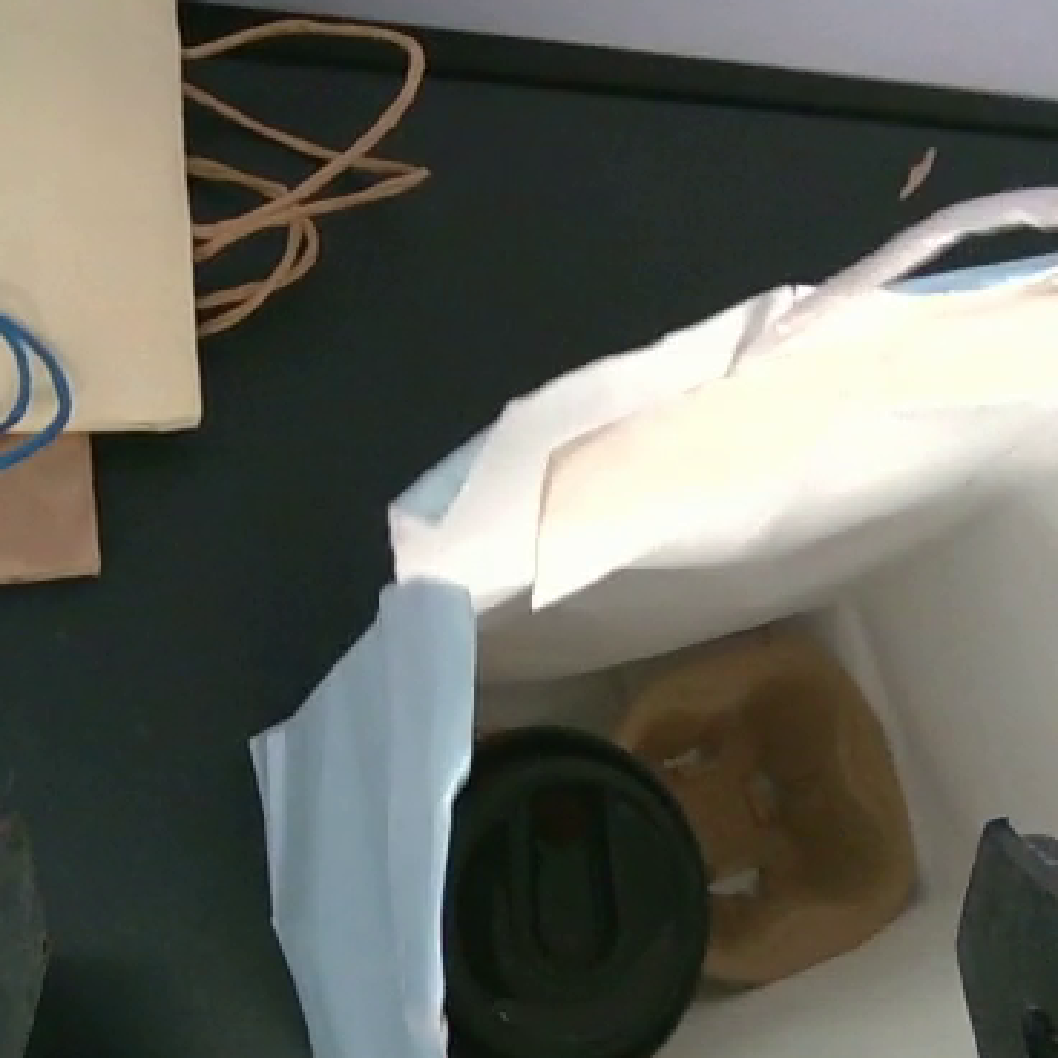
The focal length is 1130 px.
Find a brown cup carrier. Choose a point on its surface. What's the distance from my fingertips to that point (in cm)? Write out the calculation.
Where the fingertips would meet: at (505, 888), depth: about 9.6 cm
Brown cup carrier: at (760, 734), depth: about 41.3 cm
Ahead = object depth - fingertip depth = 41.3 - 9.6 = 31.7 cm
Right of the fingertips: about 9.6 cm
Down from the fingertips: about 5.3 cm
Distance = sqrt(ahead^2 + right^2 + down^2) = sqrt(31.7^2 + 9.6^2 + 5.3^2) = 33.5 cm
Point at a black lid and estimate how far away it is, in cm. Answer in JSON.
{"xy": [573, 892], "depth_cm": 28.1}
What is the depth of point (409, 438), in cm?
43.3
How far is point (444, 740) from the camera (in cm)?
15.5
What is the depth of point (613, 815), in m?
0.285
